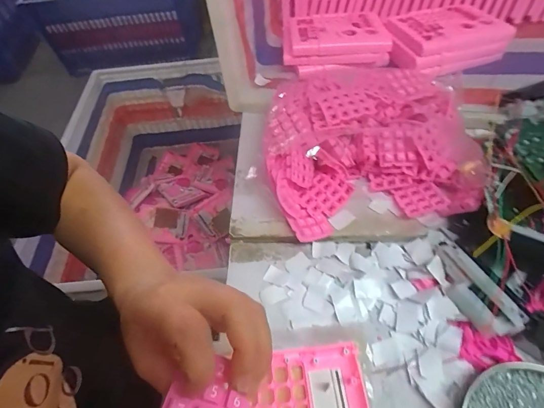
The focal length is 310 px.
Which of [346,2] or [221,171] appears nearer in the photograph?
[346,2]

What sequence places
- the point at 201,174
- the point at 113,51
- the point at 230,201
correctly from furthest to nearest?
the point at 113,51
the point at 201,174
the point at 230,201

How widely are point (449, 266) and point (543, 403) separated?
134 mm

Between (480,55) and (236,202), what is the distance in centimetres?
45.5

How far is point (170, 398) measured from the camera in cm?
18.7

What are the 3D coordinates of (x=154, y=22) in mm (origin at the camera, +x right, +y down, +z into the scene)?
(-631, -974, 1681)

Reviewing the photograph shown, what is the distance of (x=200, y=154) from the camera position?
140.0 cm

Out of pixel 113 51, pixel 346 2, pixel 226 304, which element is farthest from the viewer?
pixel 113 51

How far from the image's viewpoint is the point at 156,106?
3.982 ft

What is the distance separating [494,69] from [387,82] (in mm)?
276

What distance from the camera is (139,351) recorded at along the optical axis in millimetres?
210

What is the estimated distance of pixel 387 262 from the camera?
1.214 ft

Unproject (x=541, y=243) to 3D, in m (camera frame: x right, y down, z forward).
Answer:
(0.254, 0.037, 0.295)

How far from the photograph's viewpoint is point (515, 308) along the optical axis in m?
0.290

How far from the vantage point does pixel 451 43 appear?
1.598ft

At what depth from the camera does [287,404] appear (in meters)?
0.268

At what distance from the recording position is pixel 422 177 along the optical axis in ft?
1.292

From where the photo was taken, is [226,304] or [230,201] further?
[230,201]

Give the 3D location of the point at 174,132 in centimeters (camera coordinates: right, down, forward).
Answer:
(-42.4, -31.2, 136.3)

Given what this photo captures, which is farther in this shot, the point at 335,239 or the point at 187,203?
the point at 187,203

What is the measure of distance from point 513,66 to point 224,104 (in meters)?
0.923

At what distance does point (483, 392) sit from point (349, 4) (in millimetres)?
683

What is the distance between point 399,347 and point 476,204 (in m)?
0.178
